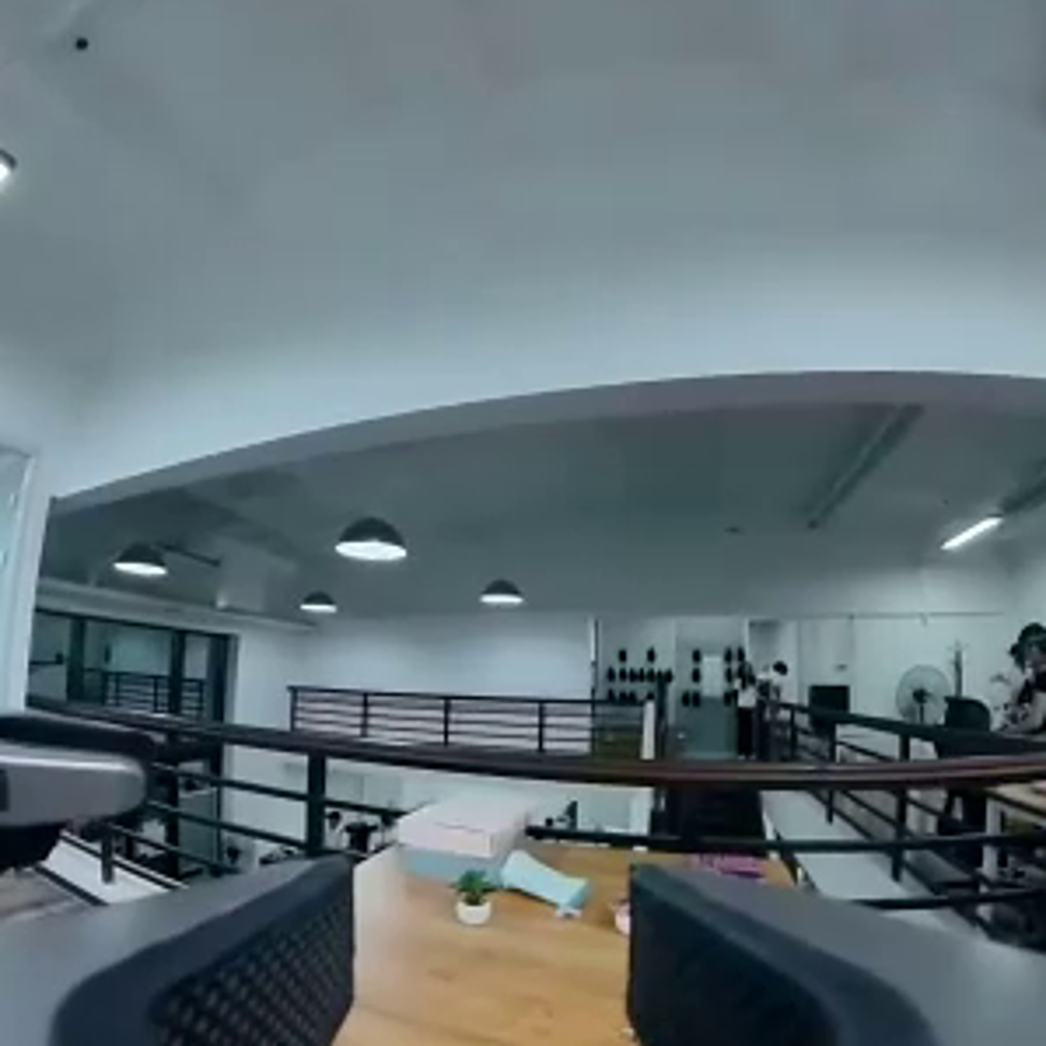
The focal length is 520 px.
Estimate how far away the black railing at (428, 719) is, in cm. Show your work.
Actual size: about 526.8 cm
Edge pixels: (291, 714), (640, 728)
Size in the image = sqrt((640 - 291)^2 + (728 - 714)^2) = 349 px
Distance = focal length * actual size / size in the image = 520 * 526.8 / 349 = 784.9 cm
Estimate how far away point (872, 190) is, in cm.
139.2
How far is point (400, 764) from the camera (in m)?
1.702
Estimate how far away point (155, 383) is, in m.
2.349
